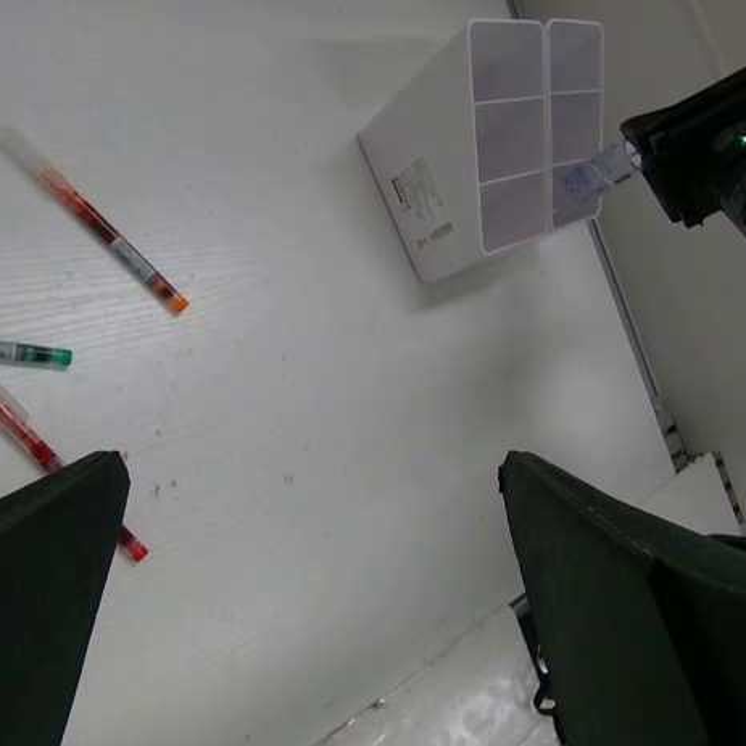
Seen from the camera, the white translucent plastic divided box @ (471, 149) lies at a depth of 45 cm.
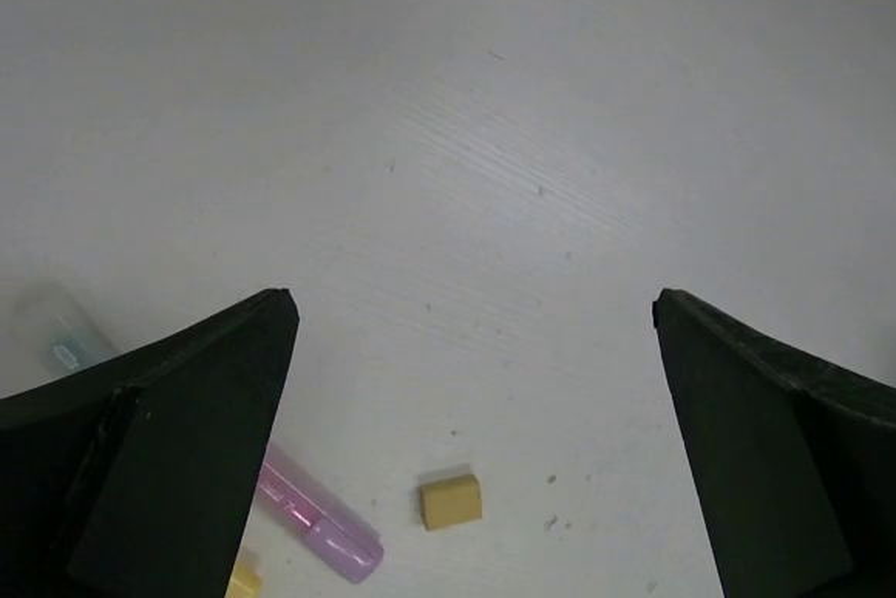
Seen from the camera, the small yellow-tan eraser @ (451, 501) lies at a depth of 33 cm.
